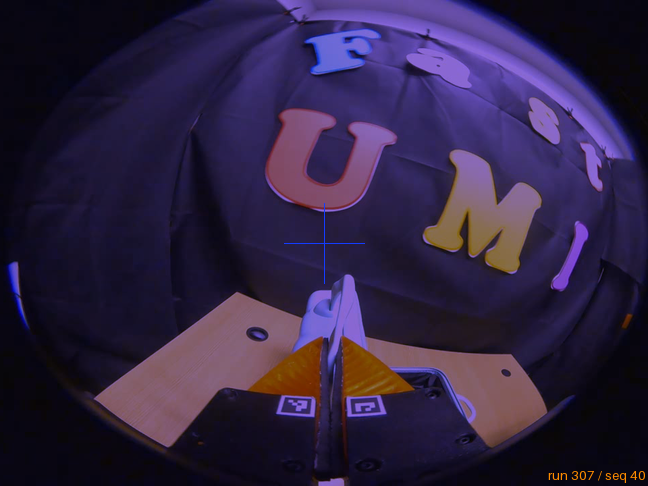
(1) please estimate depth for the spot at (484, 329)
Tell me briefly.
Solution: It's about 49 cm away.
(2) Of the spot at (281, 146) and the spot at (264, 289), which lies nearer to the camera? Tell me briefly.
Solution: Closer: the spot at (281, 146)
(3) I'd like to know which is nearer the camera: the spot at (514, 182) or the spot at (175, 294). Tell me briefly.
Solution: Closer: the spot at (514, 182)
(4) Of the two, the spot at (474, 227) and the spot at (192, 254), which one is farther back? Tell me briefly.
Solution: The farther one is the spot at (192, 254).
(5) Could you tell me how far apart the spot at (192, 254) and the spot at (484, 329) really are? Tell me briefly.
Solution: My estimate is 95 cm.
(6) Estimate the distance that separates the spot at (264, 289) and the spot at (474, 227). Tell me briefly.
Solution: About 59 cm.
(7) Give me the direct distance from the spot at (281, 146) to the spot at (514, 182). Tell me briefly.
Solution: Roughly 65 cm.
